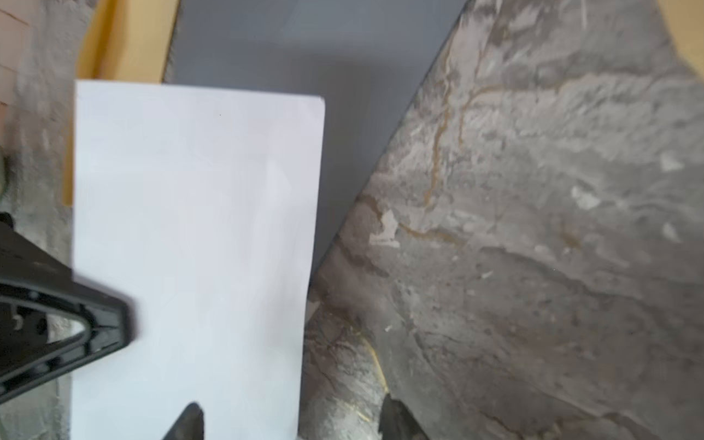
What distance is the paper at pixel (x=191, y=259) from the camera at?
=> approx. 110 mm
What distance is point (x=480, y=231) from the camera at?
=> approx. 130 mm
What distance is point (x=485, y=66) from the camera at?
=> approx. 138 mm
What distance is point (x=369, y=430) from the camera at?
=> approx. 136 mm
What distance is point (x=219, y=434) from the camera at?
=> approx. 117 mm
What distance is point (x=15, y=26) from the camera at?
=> approx. 465 mm
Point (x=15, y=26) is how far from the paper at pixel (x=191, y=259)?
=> approx. 632 mm
